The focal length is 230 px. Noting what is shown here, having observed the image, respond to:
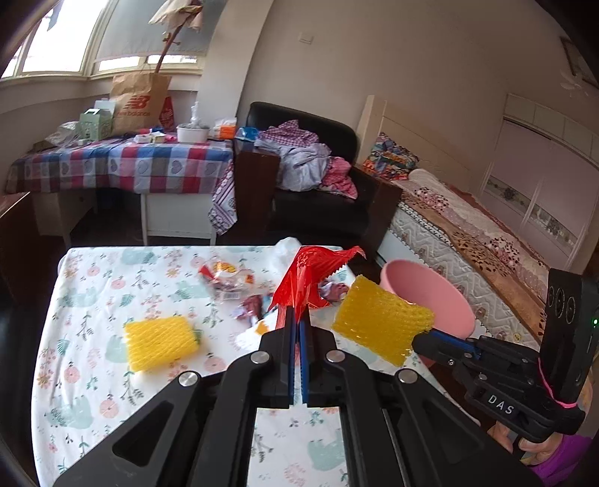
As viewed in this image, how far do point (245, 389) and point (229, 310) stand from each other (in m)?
0.241

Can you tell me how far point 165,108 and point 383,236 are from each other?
165.0 cm

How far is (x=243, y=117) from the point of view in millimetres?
1331

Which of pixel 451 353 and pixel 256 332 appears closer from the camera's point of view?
pixel 451 353

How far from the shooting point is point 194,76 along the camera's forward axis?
1.075m

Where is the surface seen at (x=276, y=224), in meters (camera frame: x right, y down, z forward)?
(-0.097, -0.137, 1.037)

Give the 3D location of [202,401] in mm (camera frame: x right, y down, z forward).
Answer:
(-32, 50, 62)

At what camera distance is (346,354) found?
0.266 feet

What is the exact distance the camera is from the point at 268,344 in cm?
9.2

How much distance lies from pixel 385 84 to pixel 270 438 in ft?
7.032

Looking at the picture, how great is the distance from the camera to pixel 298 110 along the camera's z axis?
1.412m

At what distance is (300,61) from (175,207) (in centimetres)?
130.3

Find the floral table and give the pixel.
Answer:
(94,337)

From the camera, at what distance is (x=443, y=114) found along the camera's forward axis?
1.661 m

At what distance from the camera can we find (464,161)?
2.051 metres

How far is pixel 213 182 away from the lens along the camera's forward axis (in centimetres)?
91.1

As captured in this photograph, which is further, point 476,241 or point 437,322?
point 476,241

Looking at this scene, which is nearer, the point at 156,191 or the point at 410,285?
the point at 410,285
